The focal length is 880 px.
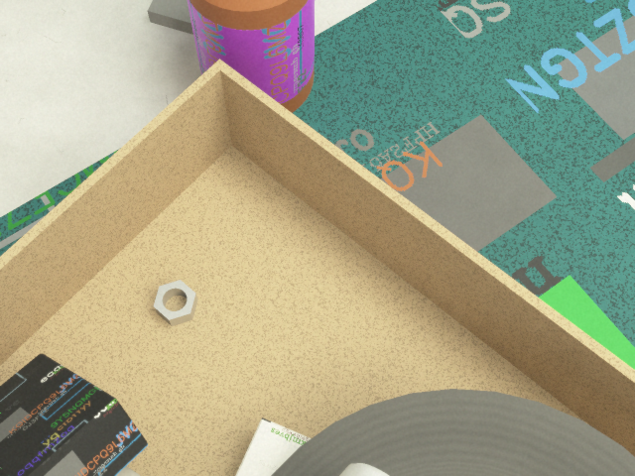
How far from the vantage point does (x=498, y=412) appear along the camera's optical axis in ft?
1.199

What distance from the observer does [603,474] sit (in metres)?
0.343

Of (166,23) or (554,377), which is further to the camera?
(166,23)

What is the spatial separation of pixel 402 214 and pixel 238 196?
0.113 metres

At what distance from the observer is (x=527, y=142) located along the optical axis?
50.2 cm

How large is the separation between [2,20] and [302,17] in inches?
8.17

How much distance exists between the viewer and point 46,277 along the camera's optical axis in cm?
42.3

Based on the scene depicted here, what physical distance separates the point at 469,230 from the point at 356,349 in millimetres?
93

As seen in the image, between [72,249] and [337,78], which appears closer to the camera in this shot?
[72,249]

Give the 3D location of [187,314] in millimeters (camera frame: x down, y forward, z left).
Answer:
(39, 444, 66)

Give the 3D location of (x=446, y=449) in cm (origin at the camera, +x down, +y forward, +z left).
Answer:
(8.8, 36.9, -5.4)

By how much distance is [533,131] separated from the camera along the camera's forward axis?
1.658 feet

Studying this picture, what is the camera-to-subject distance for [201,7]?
0.426 metres

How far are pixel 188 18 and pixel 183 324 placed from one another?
0.189m

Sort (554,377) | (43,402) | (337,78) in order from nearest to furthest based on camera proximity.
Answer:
(43,402)
(554,377)
(337,78)

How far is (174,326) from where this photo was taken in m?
0.452

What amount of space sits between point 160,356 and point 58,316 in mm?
58

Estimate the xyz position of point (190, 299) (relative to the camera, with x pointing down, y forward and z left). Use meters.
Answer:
(0.031, 0.447, 0.064)

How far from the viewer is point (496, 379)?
1.450ft

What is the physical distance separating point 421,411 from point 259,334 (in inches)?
4.22

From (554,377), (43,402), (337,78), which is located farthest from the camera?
(337,78)

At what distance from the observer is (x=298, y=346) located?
448mm

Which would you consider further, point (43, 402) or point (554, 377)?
point (554, 377)
